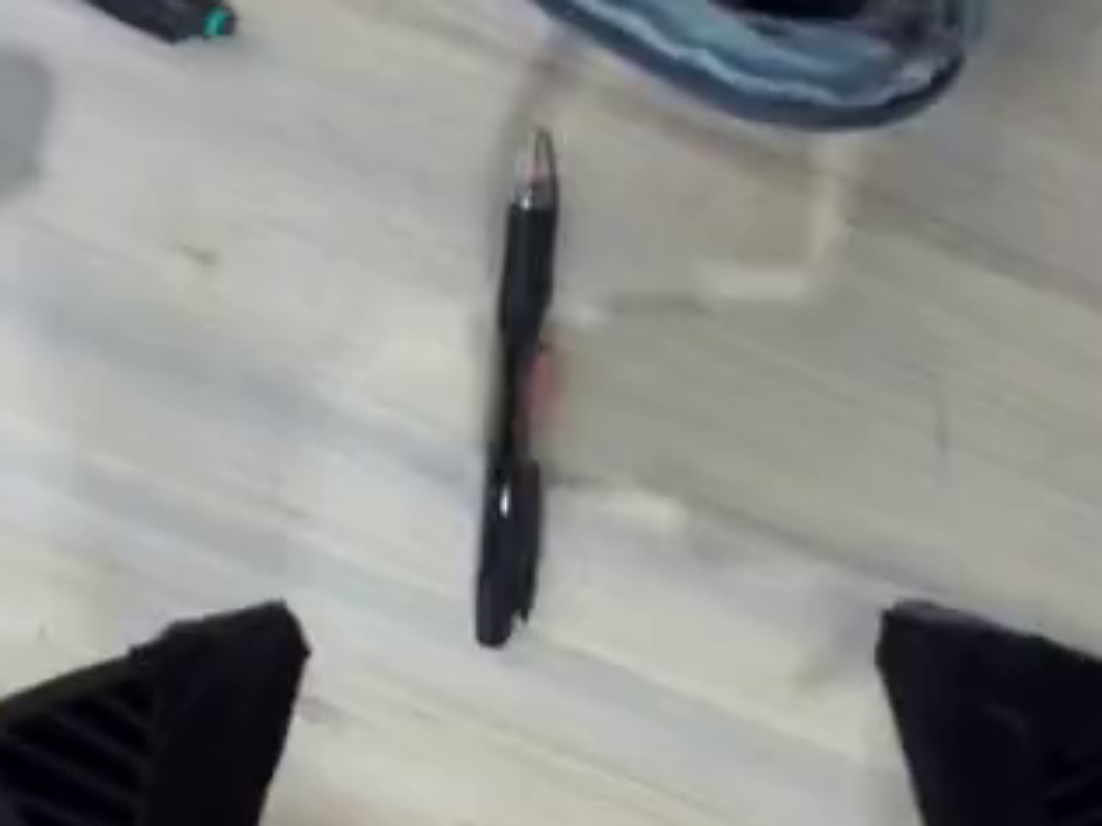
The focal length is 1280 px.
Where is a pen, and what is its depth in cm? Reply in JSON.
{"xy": [533, 218], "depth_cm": 31.9}
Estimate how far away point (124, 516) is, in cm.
38.0
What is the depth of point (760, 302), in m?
0.326
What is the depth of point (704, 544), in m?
0.356
